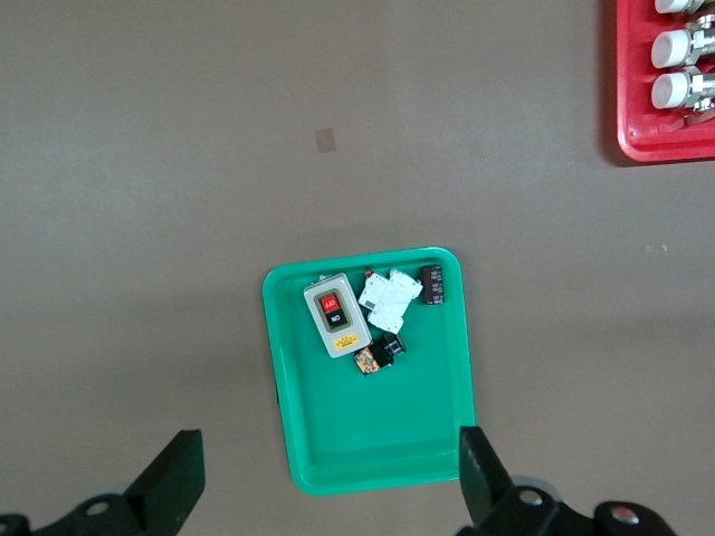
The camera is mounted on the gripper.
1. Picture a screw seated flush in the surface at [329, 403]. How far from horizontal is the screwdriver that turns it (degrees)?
89°
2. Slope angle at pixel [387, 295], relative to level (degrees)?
3°
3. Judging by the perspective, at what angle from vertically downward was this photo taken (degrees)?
7°
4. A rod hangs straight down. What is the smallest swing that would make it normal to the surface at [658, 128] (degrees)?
1°
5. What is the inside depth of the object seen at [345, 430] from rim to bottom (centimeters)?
2.6 centimetres
